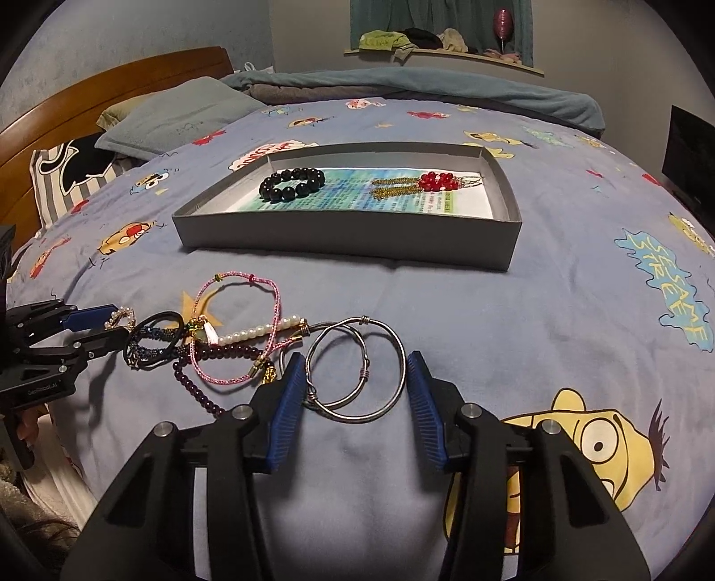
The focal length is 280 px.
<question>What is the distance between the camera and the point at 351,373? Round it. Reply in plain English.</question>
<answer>The depth of the point at 351,373 is 0.13m.</answer>
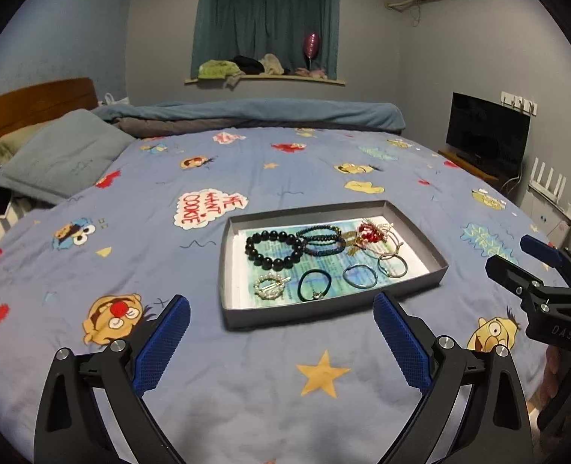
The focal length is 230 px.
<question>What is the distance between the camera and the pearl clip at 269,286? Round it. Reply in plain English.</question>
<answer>The depth of the pearl clip at 269,286 is 0.29m.</answer>
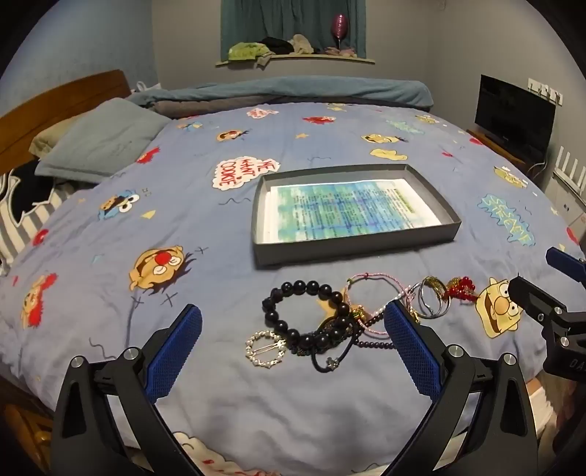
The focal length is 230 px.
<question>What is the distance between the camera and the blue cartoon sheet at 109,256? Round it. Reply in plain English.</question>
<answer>The depth of the blue cartoon sheet at 109,256 is 0.30m.</answer>
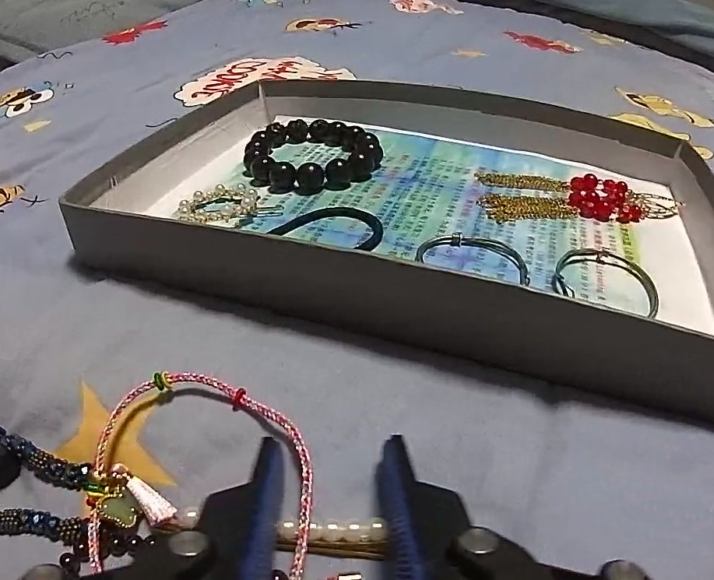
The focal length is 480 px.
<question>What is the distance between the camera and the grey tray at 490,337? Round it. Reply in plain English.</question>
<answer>The depth of the grey tray at 490,337 is 0.14m.</answer>
